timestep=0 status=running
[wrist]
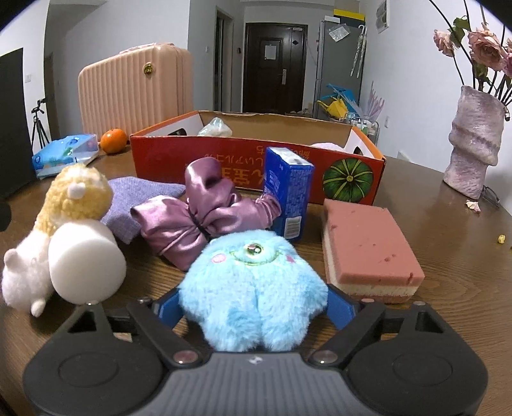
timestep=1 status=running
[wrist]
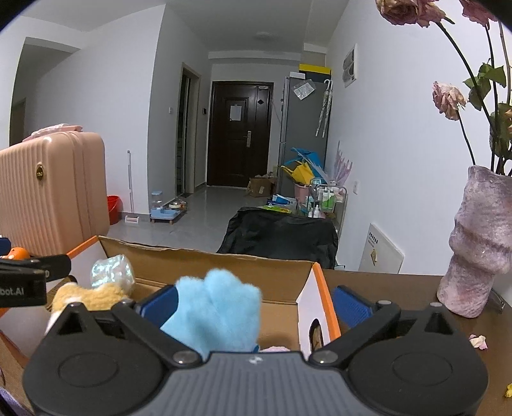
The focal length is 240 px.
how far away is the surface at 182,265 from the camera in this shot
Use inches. 12.3 in
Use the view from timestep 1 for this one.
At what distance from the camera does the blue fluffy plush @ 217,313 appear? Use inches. 4.5 in
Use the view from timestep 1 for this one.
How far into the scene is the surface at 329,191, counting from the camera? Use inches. 65.7 in
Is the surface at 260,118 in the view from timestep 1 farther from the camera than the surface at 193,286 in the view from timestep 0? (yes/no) yes
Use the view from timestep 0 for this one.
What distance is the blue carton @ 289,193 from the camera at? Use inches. 7.4 in
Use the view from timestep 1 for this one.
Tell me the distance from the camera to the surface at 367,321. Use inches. 2.9 in
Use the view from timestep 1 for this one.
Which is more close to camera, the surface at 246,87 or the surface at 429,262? the surface at 429,262
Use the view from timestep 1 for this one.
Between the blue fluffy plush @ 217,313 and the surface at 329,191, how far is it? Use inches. 66.2 in
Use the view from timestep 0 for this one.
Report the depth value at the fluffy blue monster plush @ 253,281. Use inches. 4.8 in
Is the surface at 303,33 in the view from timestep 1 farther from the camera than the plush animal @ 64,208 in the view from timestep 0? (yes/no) yes
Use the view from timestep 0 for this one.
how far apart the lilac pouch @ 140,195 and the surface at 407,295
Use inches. 10.0 in
